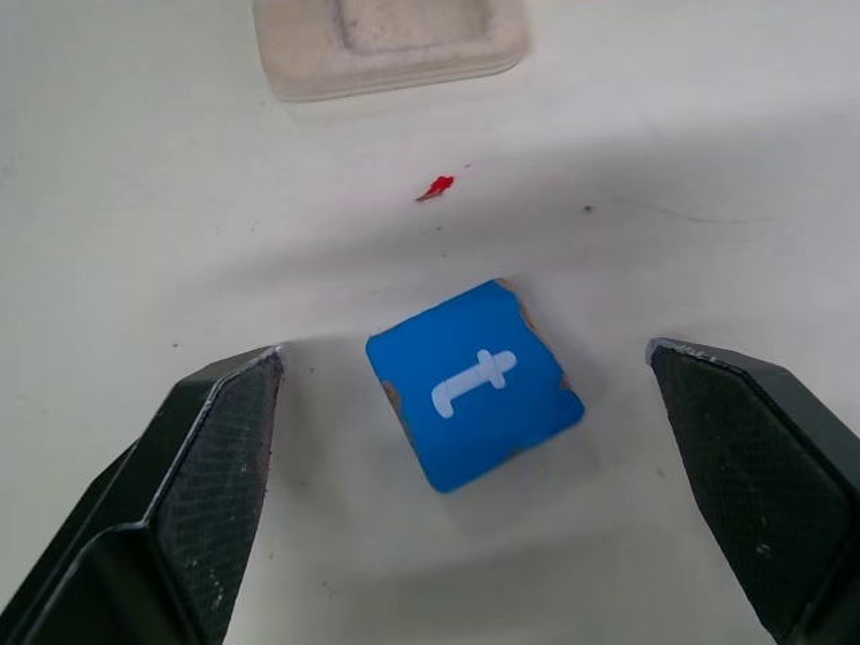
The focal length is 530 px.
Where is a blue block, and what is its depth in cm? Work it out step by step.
Position in the image: (476, 389)
Opposite edges: (437, 307), (511, 454)
Size in the image = √((511 - 437)² + (454 - 307)²) = 165 px
True size ≈ 3.1 cm
Depth = focal length · true size / size in the image = 530 · 3.1 / 165 = 10.0 cm
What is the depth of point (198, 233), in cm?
11.6
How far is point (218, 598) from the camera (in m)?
0.068
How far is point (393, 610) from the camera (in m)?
0.096
